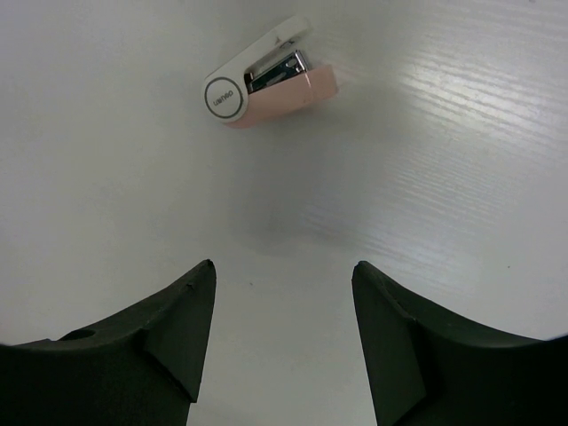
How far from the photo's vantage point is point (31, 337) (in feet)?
1.142

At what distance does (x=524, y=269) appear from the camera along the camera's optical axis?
21.0 centimetres

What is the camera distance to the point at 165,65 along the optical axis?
0.679 ft

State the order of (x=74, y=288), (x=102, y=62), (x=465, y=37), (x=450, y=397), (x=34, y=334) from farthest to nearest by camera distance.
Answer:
(x=34, y=334) → (x=74, y=288) → (x=102, y=62) → (x=465, y=37) → (x=450, y=397)

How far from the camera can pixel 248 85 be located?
18.1cm

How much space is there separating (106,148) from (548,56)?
0.864 feet

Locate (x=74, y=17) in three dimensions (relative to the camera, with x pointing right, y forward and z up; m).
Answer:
(-0.130, 0.207, 0.120)

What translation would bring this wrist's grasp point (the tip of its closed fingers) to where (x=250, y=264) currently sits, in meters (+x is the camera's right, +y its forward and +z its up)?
(-0.026, 0.103, -0.012)

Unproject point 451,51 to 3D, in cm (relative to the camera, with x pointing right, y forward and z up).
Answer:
(8.0, 17.3, 8.3)

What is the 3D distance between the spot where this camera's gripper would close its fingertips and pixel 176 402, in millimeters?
68

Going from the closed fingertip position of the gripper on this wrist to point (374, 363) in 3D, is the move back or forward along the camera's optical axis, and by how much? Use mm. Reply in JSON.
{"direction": "back", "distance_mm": 33}

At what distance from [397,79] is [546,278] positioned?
0.492 ft

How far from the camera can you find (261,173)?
0.222 m

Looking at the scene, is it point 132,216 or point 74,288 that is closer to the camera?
point 132,216

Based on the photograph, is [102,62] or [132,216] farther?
[132,216]

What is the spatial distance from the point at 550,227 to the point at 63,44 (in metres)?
0.312

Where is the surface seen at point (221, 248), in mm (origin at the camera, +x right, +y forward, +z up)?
(-50, 252, -22)

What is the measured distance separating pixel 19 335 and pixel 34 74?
0.880 ft

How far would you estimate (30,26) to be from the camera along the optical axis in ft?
0.706

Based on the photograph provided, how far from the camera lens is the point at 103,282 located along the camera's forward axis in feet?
0.961

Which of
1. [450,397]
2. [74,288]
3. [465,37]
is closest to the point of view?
[450,397]

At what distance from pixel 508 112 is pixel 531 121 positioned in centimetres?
1.3

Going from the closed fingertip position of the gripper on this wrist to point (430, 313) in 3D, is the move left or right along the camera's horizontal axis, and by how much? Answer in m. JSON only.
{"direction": "right", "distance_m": 0.038}

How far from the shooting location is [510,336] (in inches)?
2.87

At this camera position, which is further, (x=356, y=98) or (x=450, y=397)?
(x=356, y=98)

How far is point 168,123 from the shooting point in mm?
222

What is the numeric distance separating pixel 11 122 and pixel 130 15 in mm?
127
